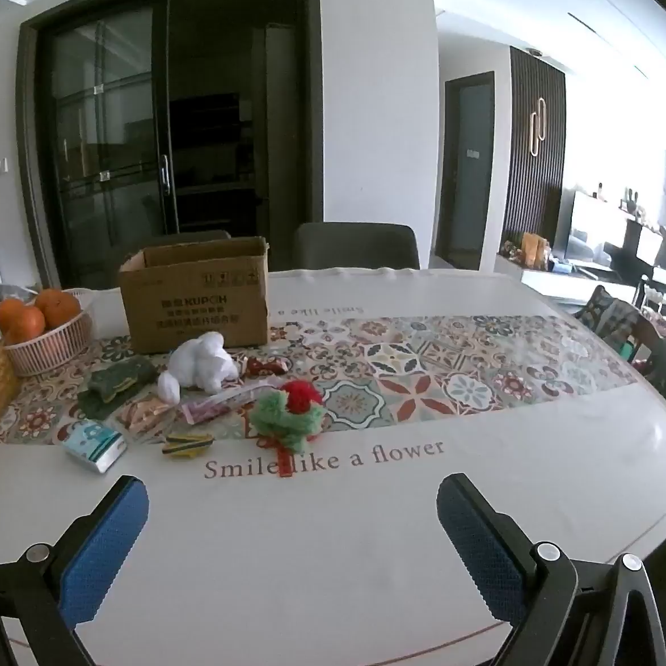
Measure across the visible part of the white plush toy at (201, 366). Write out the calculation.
True size ≈ 10.5 cm
Endpoints: (158, 387), (229, 354)
Size in the image = √((229 - 158)² + (387 - 354)²) = 78 px
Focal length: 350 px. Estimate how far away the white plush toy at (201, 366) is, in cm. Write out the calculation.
Depth = focal length · true size / size in the image = 350 · 10.5 / 78 = 47.1 cm
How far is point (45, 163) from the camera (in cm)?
125.2
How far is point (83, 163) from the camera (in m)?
1.326
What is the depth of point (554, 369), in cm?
50.3
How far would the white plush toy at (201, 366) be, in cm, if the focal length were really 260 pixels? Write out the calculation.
Depth = focal length · true size / size in the image = 260 · 10.5 / 78 = 35.0 cm
